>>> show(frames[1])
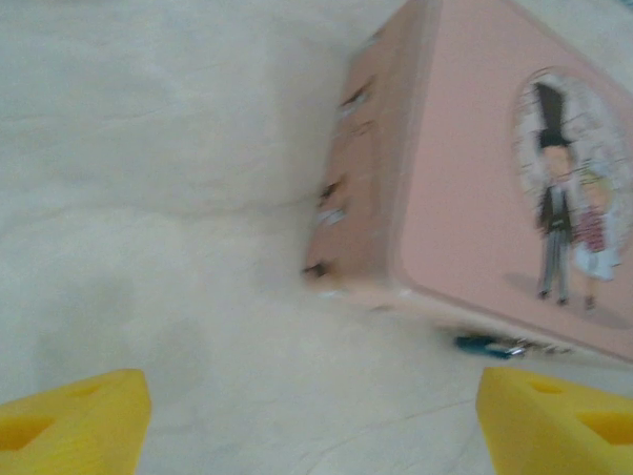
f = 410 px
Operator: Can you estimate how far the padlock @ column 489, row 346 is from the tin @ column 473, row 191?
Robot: 4.2 in
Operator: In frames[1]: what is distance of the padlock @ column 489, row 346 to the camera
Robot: 9.8 in
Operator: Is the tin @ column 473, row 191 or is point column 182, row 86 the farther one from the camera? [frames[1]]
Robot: point column 182, row 86
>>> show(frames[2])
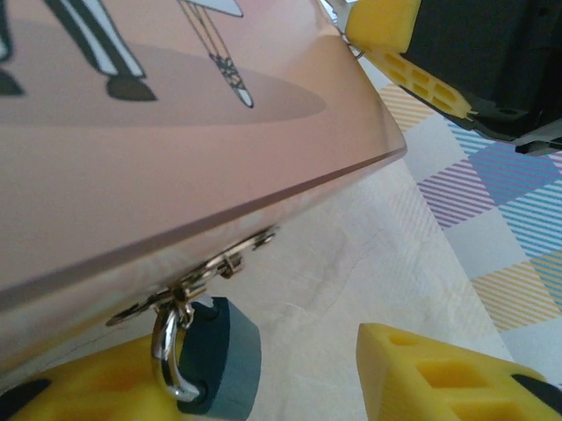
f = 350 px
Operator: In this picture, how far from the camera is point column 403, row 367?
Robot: 2.6 in
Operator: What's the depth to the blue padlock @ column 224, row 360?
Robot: 2.9 in
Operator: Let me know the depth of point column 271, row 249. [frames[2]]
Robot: 7.3 in
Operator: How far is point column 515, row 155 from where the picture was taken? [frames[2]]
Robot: 19.9 in
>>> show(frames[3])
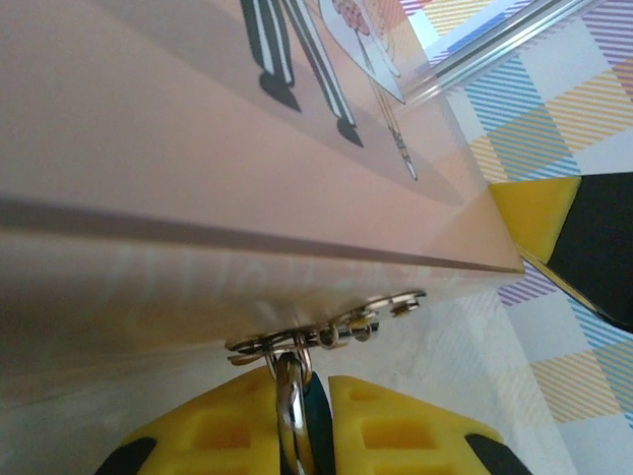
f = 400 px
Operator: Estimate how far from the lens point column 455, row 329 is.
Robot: 13.4 in
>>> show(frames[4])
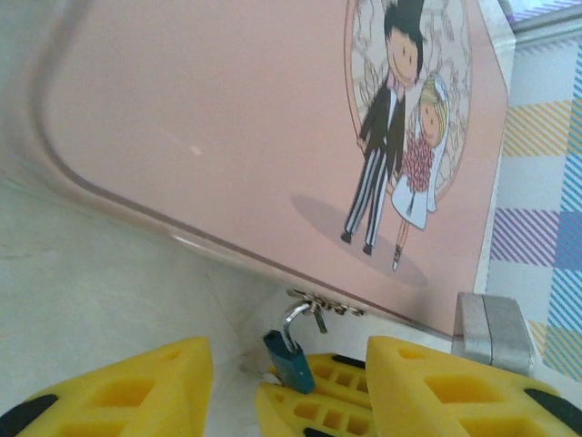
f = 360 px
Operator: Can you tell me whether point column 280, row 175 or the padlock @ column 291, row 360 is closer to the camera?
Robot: point column 280, row 175
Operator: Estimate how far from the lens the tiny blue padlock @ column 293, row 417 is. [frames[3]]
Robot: 2.5 in
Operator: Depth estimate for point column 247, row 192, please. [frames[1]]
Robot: 9.2 in
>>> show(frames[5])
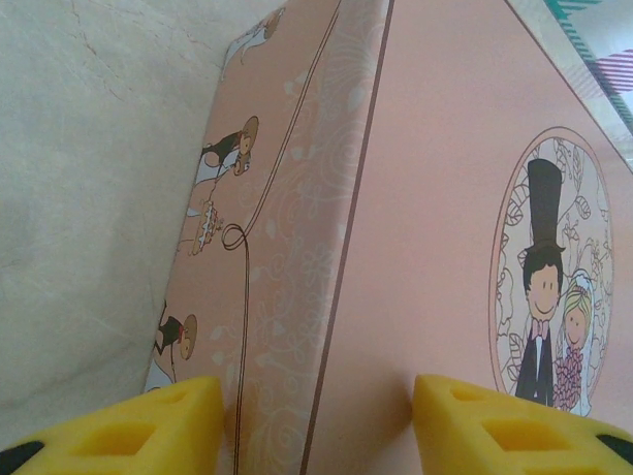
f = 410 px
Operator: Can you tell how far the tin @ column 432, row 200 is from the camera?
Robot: 3.9 in
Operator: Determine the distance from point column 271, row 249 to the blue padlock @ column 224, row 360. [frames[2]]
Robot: 4.4 in
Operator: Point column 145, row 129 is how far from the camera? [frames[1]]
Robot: 8.3 in
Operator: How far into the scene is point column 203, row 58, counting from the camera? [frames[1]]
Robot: 9.1 in
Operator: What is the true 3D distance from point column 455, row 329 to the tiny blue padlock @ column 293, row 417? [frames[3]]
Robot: 12.0 in
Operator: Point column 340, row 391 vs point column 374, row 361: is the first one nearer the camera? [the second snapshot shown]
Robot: no
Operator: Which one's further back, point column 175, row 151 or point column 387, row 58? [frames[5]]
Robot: point column 175, row 151
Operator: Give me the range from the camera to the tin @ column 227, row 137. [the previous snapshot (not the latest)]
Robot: 3.3 in
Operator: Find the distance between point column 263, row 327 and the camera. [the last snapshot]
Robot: 3.5 in
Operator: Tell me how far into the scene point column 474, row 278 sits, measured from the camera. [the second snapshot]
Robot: 21.5 in
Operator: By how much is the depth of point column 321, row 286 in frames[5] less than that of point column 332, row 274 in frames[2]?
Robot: 5.6 in
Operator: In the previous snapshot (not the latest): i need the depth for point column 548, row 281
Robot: 21.7 in
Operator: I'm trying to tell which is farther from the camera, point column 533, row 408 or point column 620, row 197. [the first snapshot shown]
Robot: point column 620, row 197
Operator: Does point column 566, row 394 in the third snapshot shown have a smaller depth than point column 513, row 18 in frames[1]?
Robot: no
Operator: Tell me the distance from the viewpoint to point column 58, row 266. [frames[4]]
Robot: 5.3 in
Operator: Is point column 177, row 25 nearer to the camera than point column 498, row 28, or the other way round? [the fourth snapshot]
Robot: point column 177, row 25
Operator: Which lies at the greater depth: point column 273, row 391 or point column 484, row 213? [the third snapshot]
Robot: point column 484, row 213
